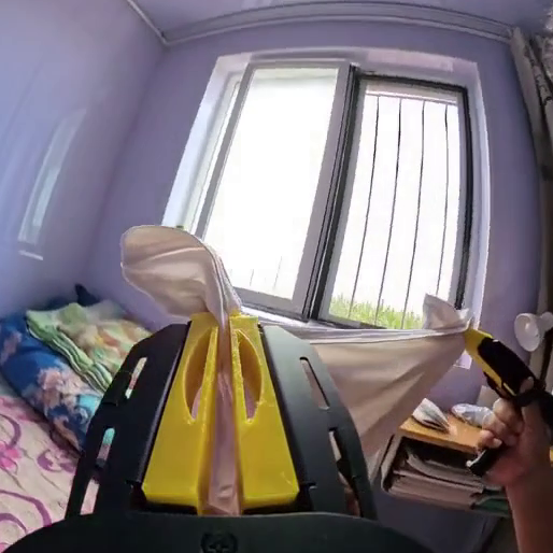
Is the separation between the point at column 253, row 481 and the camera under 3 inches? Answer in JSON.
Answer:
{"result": true}
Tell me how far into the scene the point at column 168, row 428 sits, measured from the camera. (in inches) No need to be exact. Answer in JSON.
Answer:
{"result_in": 3}
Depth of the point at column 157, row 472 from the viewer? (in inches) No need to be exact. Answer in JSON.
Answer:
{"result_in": 2}
